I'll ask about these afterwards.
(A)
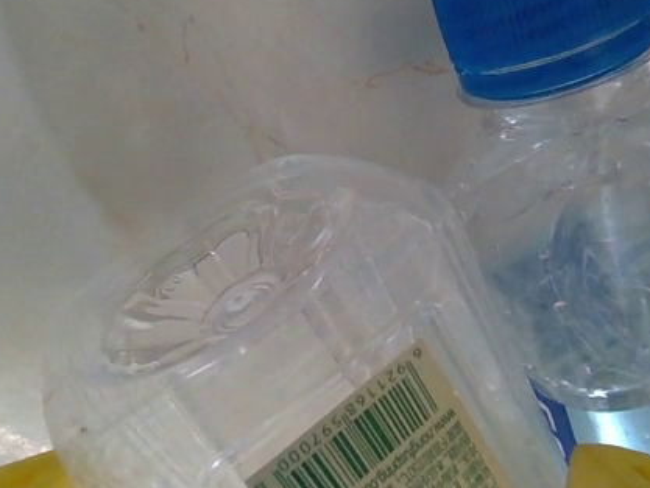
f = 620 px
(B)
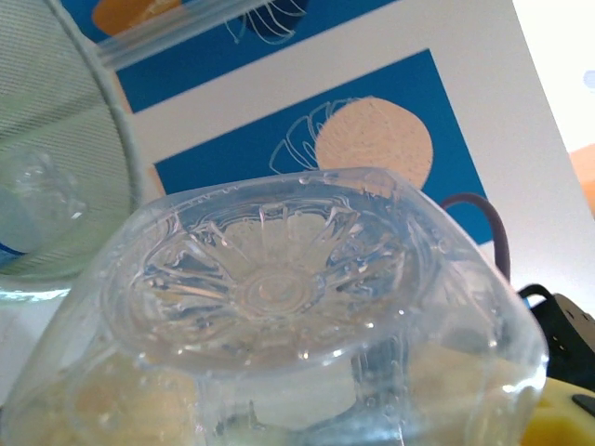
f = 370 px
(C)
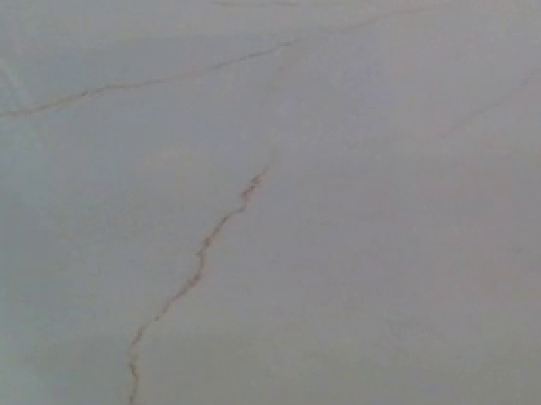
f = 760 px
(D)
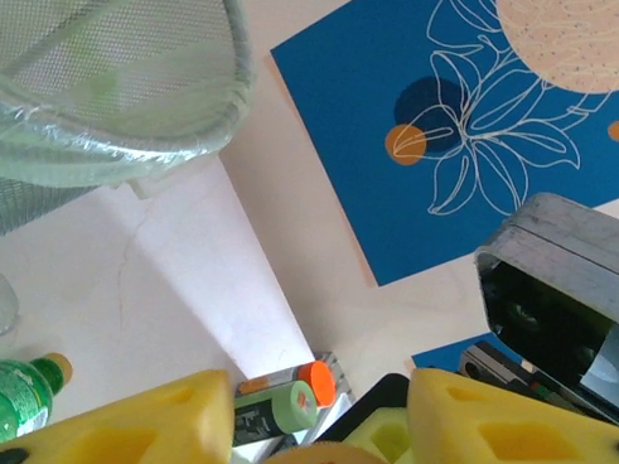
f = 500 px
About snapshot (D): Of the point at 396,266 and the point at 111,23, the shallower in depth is the point at 111,23.
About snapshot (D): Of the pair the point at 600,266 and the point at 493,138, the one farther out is the point at 493,138.
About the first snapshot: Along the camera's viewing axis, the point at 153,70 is 10.4 cm out.
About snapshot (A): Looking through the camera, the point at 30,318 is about 11.0 cm away.
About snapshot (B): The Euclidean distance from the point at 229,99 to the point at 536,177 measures 65.3 cm.
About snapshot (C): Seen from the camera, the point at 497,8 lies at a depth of 27.5 cm.
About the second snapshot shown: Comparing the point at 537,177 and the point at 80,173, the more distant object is the point at 537,177.
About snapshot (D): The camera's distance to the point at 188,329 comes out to 57.2 cm.
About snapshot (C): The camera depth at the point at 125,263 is 23.1 cm.
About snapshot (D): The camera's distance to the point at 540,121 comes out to 66.9 cm.
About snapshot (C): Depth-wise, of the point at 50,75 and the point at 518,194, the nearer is the point at 518,194.
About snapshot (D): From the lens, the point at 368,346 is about 83.2 cm away.
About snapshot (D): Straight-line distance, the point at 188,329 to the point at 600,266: 52.3 cm.
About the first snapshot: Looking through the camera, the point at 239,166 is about 11.4 cm away.
